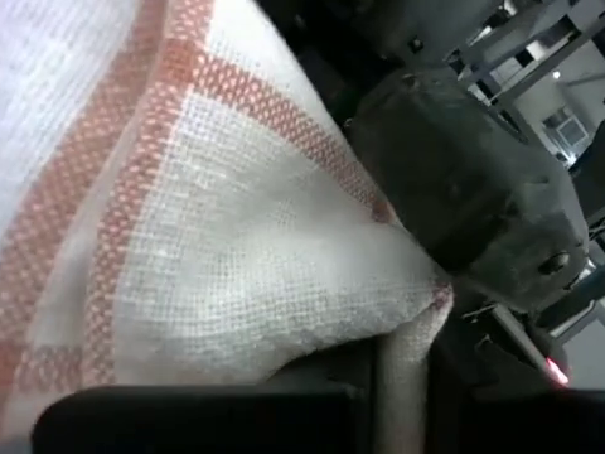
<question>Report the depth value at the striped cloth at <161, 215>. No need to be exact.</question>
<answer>Judging by eye, the striped cloth at <161, 215> is 7 centimetres from the camera.</answer>
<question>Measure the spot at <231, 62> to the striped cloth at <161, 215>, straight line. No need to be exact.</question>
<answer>Straight-line distance, the spot at <231, 62> to the striped cloth at <161, 215>: 3 centimetres.</answer>
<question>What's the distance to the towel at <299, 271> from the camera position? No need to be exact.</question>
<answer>Seen from the camera, the towel at <299, 271> lies at a depth of 7 centimetres.</answer>
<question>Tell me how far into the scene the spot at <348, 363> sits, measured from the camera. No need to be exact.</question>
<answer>The camera depth at the spot at <348, 363> is 6 centimetres.</answer>
